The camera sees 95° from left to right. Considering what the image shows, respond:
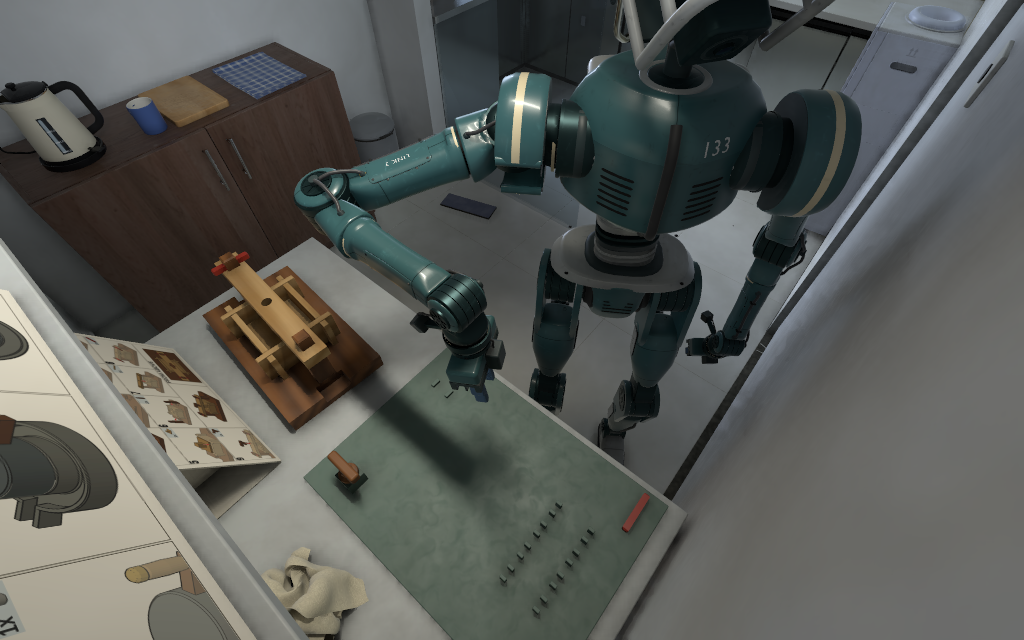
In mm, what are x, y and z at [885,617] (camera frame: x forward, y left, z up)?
(188, -149, -119)

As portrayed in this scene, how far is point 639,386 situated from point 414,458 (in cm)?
63.7

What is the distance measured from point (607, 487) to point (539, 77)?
708 millimetres

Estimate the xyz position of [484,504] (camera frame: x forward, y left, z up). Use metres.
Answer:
(0.864, 0.050, -0.339)

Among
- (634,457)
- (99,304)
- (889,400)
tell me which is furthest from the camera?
(99,304)

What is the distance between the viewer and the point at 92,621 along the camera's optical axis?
0.19 meters

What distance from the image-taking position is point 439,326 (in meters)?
0.68

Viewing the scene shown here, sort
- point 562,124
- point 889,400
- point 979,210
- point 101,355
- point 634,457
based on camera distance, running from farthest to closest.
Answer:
point 634,457
point 101,355
point 562,124
point 979,210
point 889,400

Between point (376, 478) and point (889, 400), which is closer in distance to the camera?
point (889, 400)

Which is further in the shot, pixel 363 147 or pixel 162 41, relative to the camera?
pixel 363 147

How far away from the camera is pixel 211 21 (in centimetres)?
185.2

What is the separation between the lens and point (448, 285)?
60.2 cm

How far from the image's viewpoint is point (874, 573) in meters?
0.21

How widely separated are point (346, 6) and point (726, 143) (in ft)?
7.47

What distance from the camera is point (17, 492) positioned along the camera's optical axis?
0.732ft

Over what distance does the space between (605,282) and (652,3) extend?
0.50 metres

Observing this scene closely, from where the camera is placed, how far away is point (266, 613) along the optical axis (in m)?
0.24

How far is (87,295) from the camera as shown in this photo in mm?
2011

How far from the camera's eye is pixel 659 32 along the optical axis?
51.8 cm

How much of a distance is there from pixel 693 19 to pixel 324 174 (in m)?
0.53

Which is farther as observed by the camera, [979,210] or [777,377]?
[777,377]

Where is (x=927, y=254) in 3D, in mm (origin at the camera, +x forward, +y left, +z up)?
(475, -419, 66)

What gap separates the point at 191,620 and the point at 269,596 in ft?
0.12
